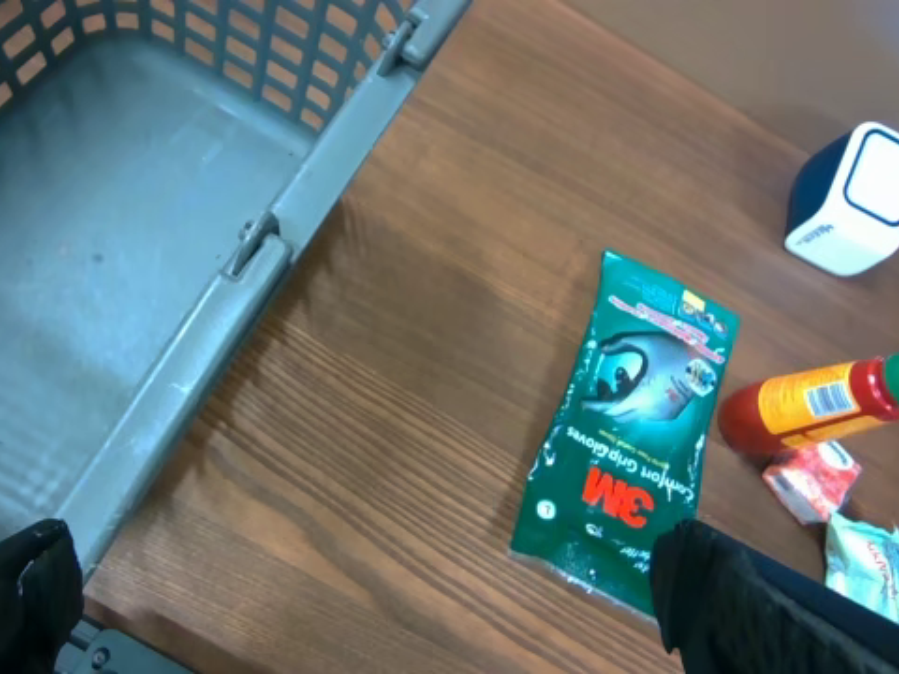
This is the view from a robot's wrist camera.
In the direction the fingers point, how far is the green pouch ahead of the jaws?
309mm
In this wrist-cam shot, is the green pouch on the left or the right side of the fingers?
right
